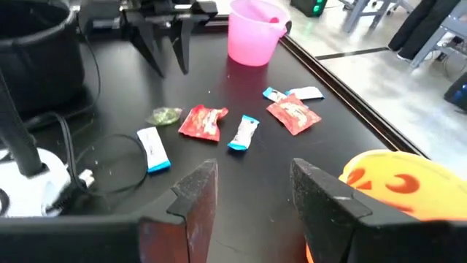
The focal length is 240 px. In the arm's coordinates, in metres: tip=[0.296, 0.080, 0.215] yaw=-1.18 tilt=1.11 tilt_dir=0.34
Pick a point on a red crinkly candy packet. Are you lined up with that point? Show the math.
Red crinkly candy packet: at (198, 127)
Going straight down, the gripper lands: below the image
Error right in the image ~ -0.049 m
Error up in the image ~ 0.223 m
Image right, in the arm's axes = (cos(yaw), sin(yaw)) = (cos(-1.18), sin(-1.18)) = (0.381, -0.925)
Image up, in the arm's axes = (-sin(yaw), cos(yaw)) = (0.925, 0.381)
Move = error right * image right + error up * image up = -0.049 * (0.381, -0.925) + 0.223 * (0.925, 0.381) = (0.188, 0.130) m
Goal = tip + move = (0.296, 0.080) + (0.188, 0.130) = (0.484, 0.210) m
Distance to move = sqrt(0.188**2 + 0.130**2) = 0.229 m
Lined up (within 0.02 m)? 0.229 >= 0.02, so no
